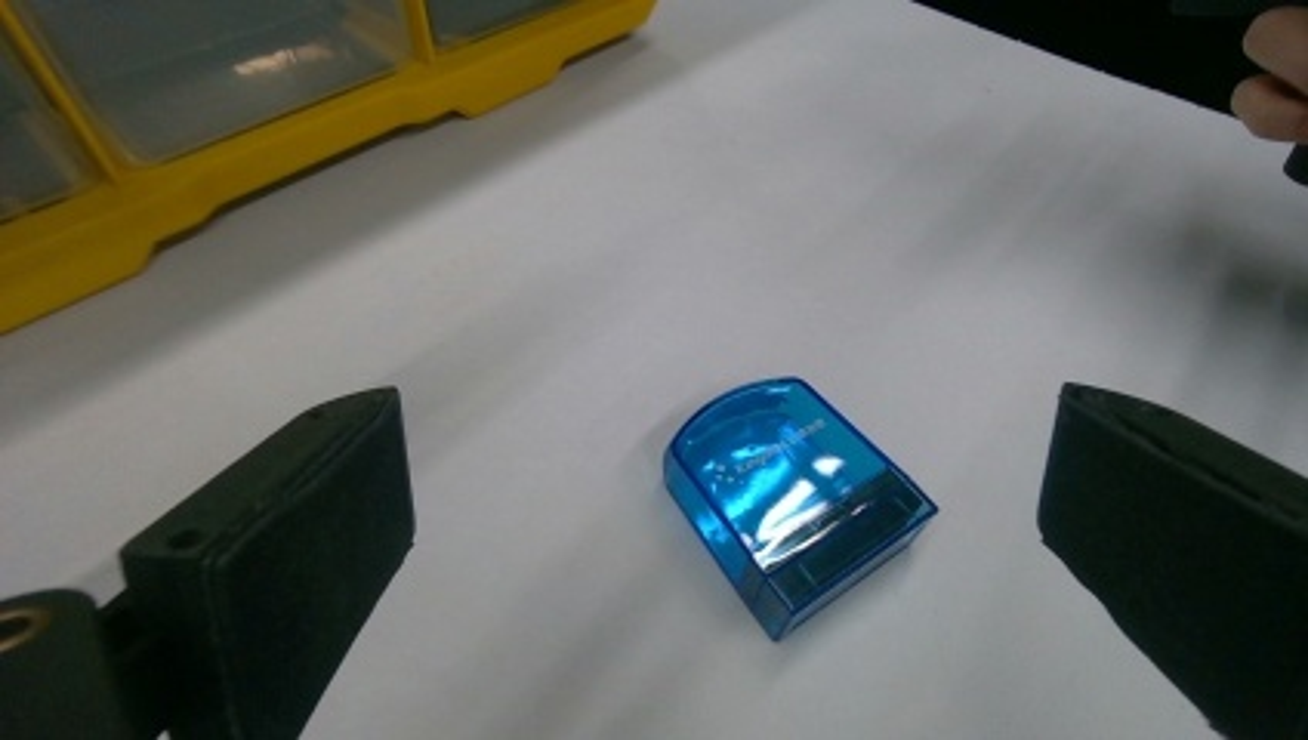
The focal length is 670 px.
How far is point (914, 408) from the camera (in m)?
0.214
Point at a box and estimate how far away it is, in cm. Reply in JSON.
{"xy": [800, 501], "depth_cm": 16.7}
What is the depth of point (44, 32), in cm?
18.4
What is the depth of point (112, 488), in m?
0.176
